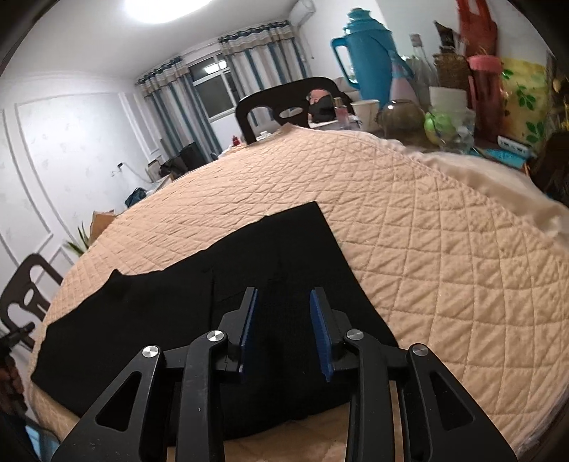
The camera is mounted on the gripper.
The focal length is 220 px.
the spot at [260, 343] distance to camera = 12.8 centimetres
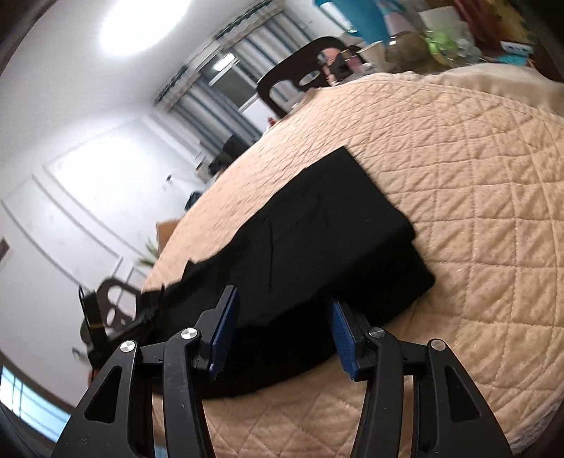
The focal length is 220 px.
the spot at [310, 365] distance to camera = 11.4 centimetres
